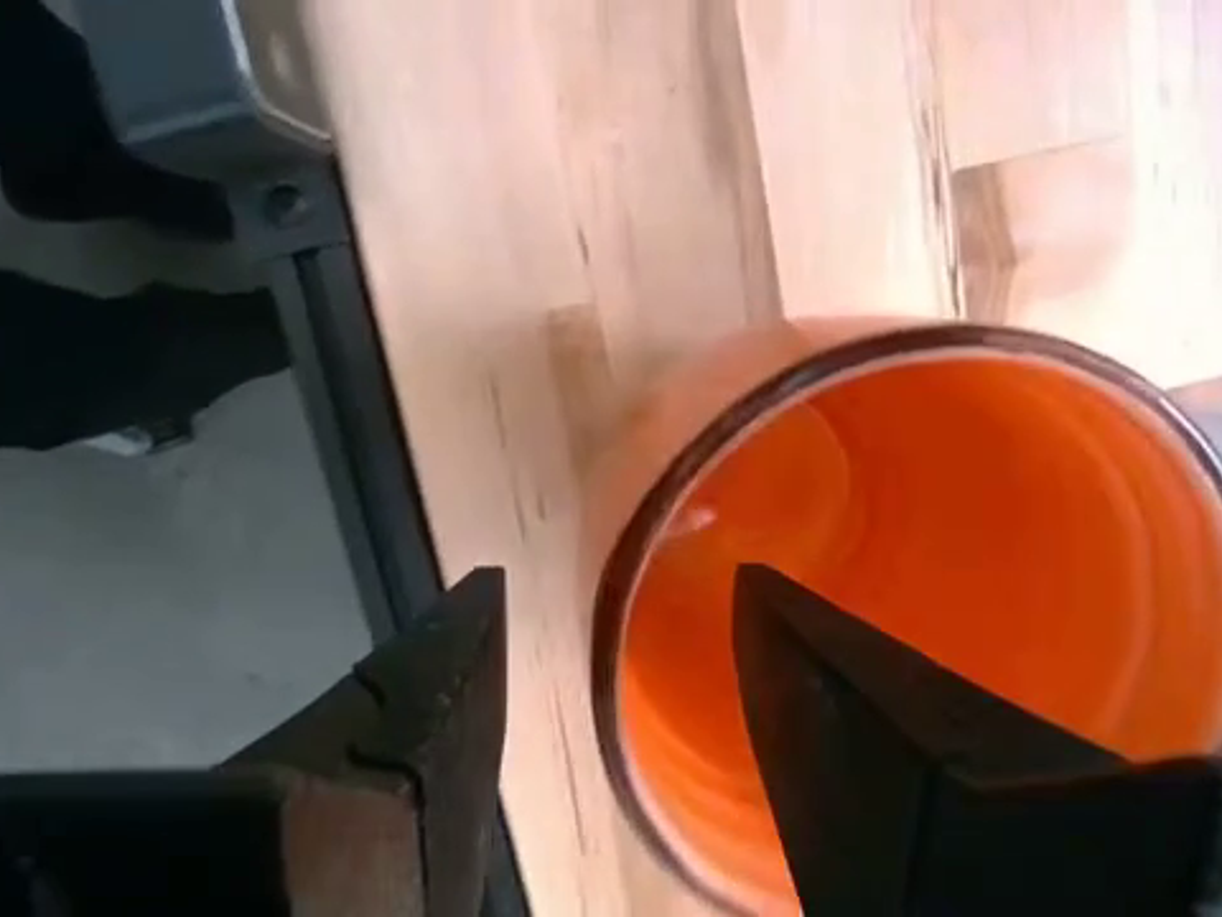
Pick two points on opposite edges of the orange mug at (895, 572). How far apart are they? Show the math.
Actual span ≈ 8.2 cm
Opposite edges: (594, 688), (1215, 451)
Span in pixels = √((1215 − 594)² + (688 − 451)²) = 665 px
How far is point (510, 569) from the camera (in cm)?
20.9
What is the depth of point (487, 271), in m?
0.19
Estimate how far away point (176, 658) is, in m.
1.04
